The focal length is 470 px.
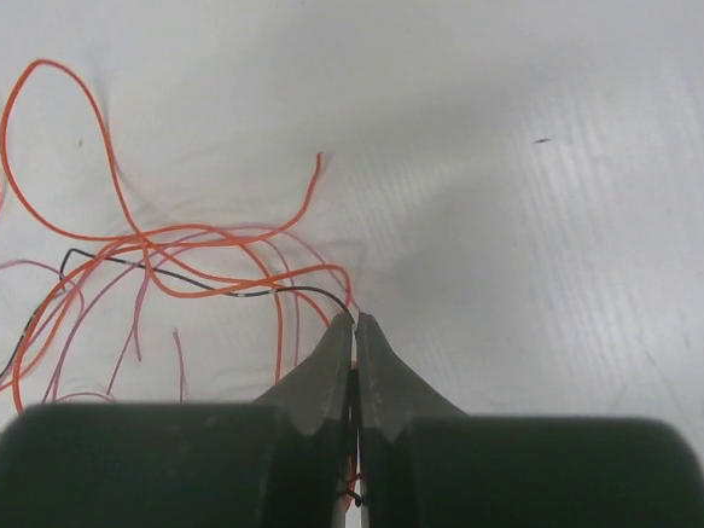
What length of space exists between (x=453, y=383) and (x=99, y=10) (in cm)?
25.1

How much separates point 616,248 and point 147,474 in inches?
8.21

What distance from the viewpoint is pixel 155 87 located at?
0.231 metres

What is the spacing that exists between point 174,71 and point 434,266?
156 mm

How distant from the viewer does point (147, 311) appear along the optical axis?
0.252m

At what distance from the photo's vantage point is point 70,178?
250 mm

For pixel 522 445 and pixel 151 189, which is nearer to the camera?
pixel 522 445

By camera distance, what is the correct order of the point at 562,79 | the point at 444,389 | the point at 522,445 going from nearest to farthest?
the point at 522,445
the point at 562,79
the point at 444,389

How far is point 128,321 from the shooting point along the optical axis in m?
0.256

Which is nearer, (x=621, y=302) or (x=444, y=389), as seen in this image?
(x=621, y=302)

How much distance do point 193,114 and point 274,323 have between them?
0.360 ft

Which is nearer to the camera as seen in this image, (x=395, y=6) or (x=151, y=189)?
(x=395, y=6)

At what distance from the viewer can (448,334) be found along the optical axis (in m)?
0.217

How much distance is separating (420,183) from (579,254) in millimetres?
75

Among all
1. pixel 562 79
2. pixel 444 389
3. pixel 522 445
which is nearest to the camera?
pixel 522 445

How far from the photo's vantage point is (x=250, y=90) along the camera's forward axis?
0.220 metres

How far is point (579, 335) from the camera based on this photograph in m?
0.205

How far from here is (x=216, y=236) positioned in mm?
236

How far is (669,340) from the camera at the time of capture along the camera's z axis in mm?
197

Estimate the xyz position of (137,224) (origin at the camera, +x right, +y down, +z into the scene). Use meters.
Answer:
(-0.113, -0.021, 0.245)

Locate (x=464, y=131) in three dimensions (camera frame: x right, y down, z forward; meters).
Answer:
(0.048, -0.057, 0.202)

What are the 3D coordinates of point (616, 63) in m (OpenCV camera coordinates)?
(0.105, -0.080, 0.185)

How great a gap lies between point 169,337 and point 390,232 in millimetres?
133
